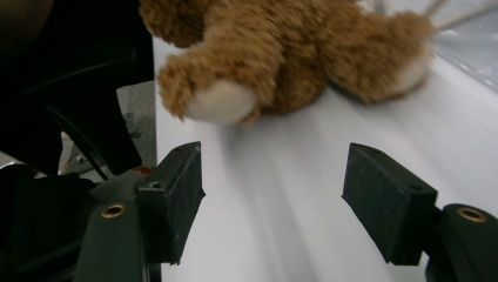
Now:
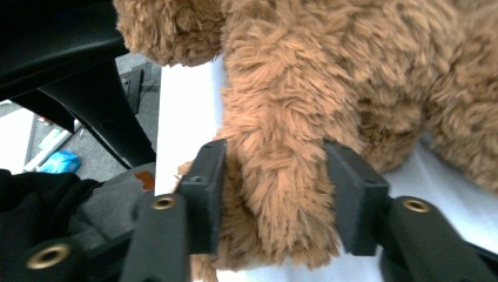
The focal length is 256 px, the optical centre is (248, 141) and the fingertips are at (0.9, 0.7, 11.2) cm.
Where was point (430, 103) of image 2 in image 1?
[318, 42]
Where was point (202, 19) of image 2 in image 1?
[192, 12]
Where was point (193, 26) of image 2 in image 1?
[187, 14]
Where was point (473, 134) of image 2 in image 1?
[338, 51]
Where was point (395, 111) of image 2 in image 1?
[301, 45]
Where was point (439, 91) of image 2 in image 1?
[320, 32]
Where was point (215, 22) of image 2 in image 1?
[199, 17]
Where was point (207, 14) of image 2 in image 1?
[195, 10]
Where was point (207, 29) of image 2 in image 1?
[195, 20]
